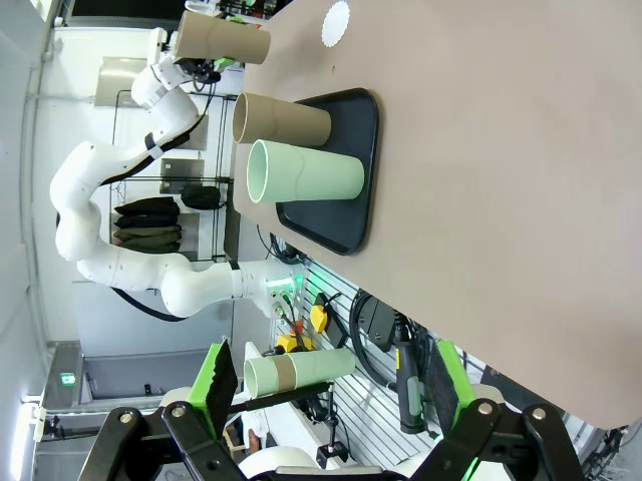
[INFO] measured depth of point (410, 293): 45.7 cm
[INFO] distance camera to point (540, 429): 8.3 cm
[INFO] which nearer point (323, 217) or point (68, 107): point (323, 217)
